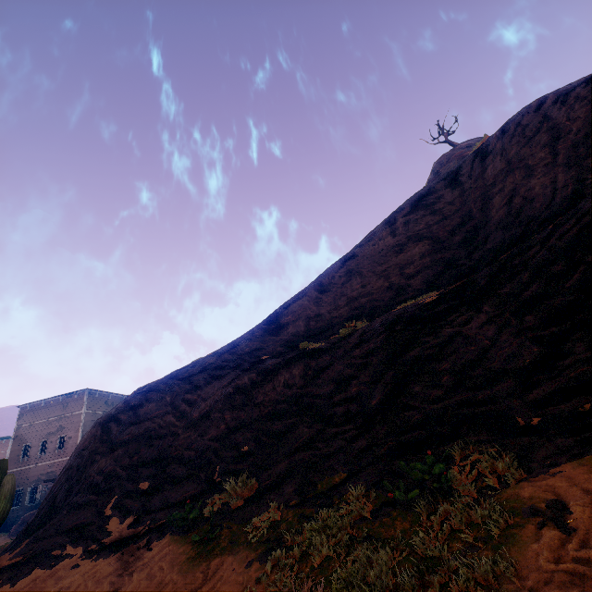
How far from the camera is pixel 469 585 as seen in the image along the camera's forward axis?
226cm

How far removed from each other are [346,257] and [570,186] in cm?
951

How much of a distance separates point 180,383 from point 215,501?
7.37 m

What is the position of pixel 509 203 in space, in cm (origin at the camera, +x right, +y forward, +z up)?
(712, 989, 308)

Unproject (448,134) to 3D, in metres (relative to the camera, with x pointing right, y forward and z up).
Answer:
(13.29, 25.86, 14.10)

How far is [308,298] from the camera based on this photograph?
1502 cm

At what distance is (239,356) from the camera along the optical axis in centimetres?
1305

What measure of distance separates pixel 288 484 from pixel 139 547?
3.16 meters

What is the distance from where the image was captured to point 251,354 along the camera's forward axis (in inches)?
504

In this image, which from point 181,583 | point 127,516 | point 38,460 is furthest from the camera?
point 38,460

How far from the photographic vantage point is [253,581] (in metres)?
3.76

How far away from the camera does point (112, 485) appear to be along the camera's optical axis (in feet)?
28.0

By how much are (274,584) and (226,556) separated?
140cm

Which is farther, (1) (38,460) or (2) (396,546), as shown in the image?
(1) (38,460)

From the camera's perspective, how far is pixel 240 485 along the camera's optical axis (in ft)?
20.0

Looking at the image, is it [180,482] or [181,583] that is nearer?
[181,583]

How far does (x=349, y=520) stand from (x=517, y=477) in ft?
7.02

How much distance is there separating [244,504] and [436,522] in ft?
13.6

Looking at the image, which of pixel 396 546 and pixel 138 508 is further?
pixel 138 508

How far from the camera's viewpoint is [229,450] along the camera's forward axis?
8195 millimetres

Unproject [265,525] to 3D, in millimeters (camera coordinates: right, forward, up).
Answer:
(-519, 4957, -3849)

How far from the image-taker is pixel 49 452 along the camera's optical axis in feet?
92.9

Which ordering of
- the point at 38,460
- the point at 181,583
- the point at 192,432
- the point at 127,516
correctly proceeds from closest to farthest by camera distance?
the point at 181,583 < the point at 127,516 < the point at 192,432 < the point at 38,460
